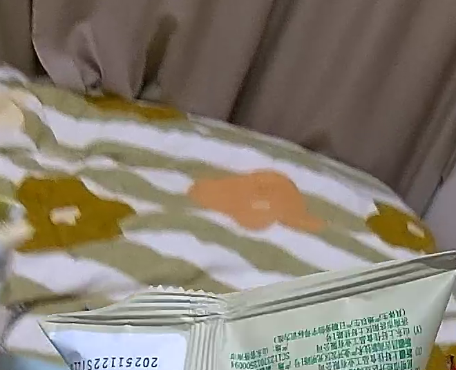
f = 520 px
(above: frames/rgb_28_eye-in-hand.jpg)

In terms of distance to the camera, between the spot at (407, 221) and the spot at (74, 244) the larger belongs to the spot at (407, 221).
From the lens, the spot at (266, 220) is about 1.02 m away.
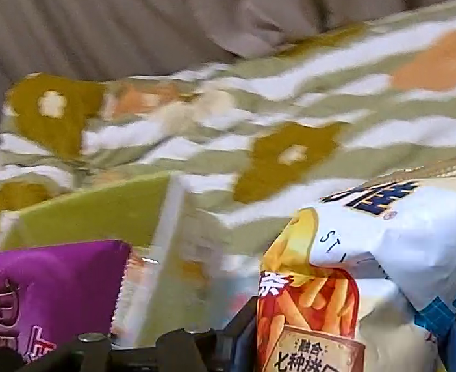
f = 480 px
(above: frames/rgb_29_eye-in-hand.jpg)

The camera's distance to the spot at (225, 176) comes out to 1.03 m.
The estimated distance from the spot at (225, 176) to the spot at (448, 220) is 0.93 m.
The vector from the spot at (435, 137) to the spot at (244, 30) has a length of 0.78 m.
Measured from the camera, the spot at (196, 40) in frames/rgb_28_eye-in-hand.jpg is 1.34 m away.
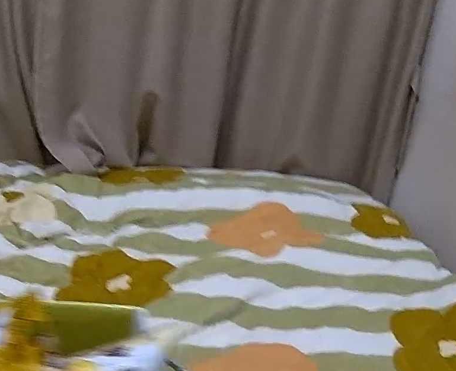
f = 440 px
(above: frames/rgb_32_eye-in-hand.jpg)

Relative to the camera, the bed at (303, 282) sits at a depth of 0.95 m.
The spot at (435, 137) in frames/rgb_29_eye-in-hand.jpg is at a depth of 0.81 m.
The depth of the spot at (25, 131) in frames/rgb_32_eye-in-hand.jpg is 1.35 m.
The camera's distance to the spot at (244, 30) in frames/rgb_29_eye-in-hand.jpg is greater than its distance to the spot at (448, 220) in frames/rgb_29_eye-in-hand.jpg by 1.30 m.
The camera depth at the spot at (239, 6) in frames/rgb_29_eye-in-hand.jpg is 1.42 m.
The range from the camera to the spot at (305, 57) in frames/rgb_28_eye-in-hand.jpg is 1.43 m.
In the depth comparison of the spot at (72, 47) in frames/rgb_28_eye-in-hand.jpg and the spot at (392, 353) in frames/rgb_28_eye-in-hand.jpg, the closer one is the spot at (392, 353) in frames/rgb_28_eye-in-hand.jpg.
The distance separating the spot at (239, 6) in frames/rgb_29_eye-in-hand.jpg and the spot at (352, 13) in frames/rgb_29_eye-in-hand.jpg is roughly 0.35 m.
